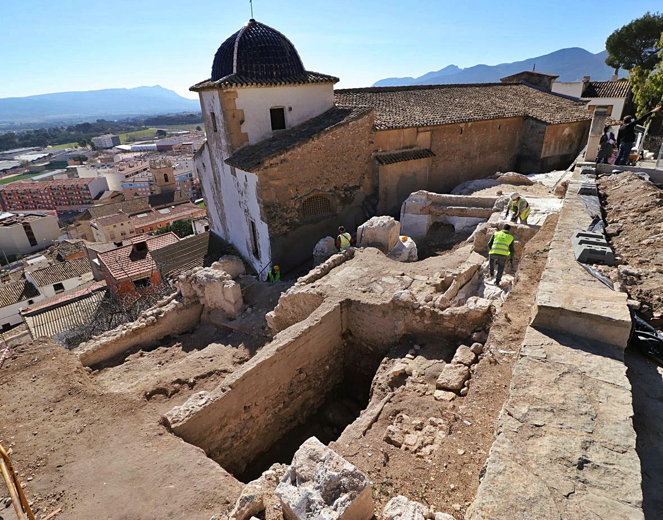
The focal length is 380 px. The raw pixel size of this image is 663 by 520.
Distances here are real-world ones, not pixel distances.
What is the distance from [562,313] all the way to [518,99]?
23.7 m

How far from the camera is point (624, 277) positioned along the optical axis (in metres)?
4.59

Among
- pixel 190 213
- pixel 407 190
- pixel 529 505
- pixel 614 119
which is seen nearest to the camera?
pixel 529 505

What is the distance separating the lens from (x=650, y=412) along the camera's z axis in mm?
3182

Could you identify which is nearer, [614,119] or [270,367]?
[270,367]

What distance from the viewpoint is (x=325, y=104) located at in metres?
16.1

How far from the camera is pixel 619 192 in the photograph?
308 inches

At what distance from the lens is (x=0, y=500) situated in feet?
17.2

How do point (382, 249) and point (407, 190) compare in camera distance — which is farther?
point (407, 190)

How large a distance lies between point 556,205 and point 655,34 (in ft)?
105

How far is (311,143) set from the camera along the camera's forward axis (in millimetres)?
14000

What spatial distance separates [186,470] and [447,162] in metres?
17.8

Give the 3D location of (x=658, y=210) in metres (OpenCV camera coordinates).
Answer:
(5.26, -0.79, 6.08)

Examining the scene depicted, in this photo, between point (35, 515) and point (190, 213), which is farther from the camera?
point (190, 213)

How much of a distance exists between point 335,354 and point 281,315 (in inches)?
70.0

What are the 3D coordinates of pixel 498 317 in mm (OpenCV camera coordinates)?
(2429, 838, 5504)

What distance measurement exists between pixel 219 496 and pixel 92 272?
1229 inches

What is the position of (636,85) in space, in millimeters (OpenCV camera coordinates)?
(15543, -8916, 19266)

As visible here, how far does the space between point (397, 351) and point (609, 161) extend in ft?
37.2

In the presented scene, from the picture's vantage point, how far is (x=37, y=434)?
249 inches

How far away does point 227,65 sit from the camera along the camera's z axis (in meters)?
14.8

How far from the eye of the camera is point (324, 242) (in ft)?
42.3

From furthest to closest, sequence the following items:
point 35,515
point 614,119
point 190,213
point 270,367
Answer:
point 190,213
point 614,119
point 270,367
point 35,515
